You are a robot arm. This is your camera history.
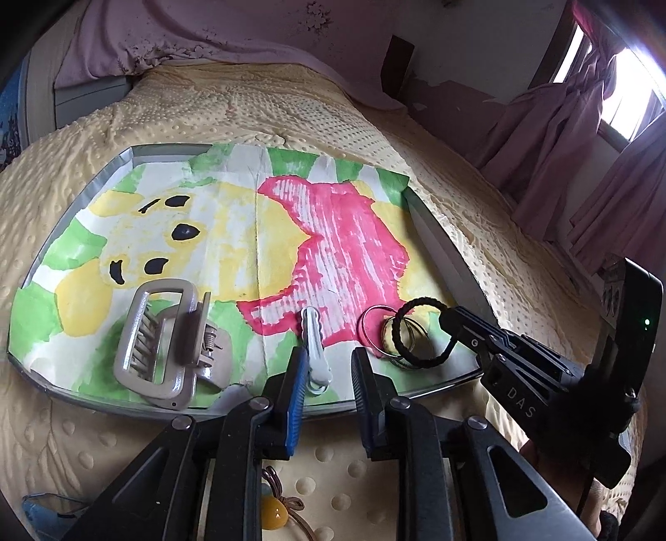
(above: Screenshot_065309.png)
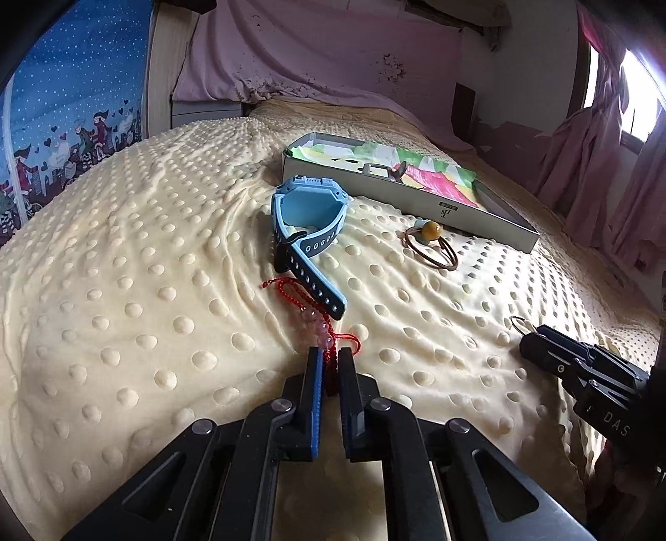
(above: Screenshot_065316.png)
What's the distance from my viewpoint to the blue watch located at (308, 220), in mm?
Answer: 189 mm
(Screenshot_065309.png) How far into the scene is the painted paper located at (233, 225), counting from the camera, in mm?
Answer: 199 mm
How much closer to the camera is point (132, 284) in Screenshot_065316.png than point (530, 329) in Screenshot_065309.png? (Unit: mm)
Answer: 255 mm
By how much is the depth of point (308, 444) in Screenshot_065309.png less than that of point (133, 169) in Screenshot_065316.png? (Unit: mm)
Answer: 106 mm
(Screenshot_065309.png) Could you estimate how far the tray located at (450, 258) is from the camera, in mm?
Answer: 243 mm
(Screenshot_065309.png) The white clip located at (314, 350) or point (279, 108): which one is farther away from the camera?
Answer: point (279, 108)
